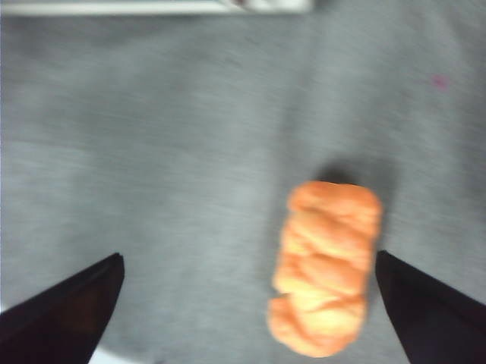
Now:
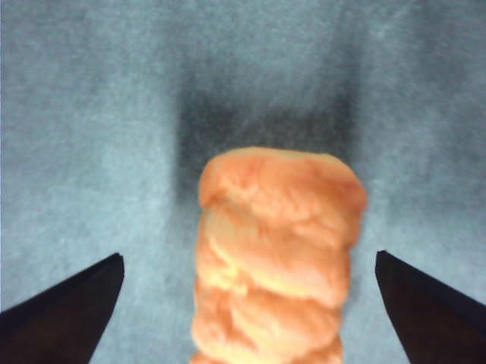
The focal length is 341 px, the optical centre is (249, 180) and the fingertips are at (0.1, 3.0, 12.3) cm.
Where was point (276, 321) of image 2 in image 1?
[324, 267]
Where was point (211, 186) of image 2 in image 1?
[297, 198]
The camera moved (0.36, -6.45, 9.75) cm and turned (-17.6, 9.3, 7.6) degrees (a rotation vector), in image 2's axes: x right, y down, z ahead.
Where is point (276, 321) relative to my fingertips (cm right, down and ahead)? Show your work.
In image 1: (324, 267)
Lens distortion: small
With the camera's turn undone = (324, 267) rotated by (17.6, -9.3, -7.6) degrees = (270, 153)
Shift in y = 153 − 321 = -168 px
Pixels from centre = 153 − 180 = -27 px
Depth = (focal length × move down − pixels from centre × move ahead) ÷ shift = (341 × (-6.45) − (-27) × 9.75) ÷ (-168) = (-2199.45 − (-263.25)) ÷ (-168) = -1936.2 ÷ (-168) = 11.5 cm
Right of the camera = (x − centre x) × depth ÷ focal length = (276 − 249) × 11.5 ÷ 341 = 0.9 cm
Down from the camera = (y − centre y) × depth ÷ focal length = (321 − 180) × 11.5 ÷ 341 = 4.8 cm
Offset = (right, down, depth) − fingertips = (0.9, 4.8, 11.5) − (0.1, 3.0, 12.3) = (0.8, 1.8, -0.8) cm
Between the fingers? maybe
